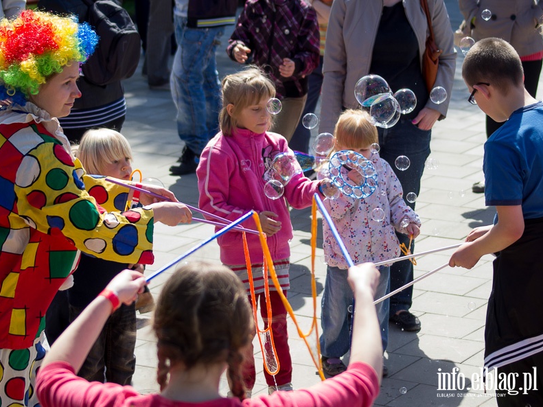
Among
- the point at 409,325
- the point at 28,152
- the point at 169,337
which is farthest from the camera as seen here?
the point at 409,325

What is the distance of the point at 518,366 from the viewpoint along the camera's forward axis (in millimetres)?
2938

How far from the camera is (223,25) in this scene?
720cm

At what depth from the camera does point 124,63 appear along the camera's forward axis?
476 centimetres

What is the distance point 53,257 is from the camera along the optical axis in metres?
2.67

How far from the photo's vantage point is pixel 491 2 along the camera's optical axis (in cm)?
609

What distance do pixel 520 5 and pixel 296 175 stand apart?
10.9ft

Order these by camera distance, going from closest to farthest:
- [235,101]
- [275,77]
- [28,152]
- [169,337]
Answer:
[169,337] < [28,152] < [235,101] < [275,77]

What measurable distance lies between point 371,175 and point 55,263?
1.48 m

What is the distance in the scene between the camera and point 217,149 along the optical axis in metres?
3.55

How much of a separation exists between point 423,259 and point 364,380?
3.71 m

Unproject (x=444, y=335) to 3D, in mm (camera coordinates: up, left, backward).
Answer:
(-723, -949, -4227)

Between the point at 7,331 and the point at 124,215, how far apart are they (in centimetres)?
55

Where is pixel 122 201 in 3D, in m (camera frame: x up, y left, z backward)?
(0.01, 0.61, -3.18)

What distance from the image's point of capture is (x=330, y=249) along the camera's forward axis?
3742mm

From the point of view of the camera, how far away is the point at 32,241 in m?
2.63

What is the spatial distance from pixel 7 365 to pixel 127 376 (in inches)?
36.3

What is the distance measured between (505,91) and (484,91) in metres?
0.08

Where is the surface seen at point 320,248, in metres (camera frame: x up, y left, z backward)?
(-0.33, -0.35, -5.59)

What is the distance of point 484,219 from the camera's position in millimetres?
5996

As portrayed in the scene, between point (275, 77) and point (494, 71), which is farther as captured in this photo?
point (275, 77)

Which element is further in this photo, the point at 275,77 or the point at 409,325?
the point at 275,77

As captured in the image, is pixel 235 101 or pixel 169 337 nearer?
pixel 169 337
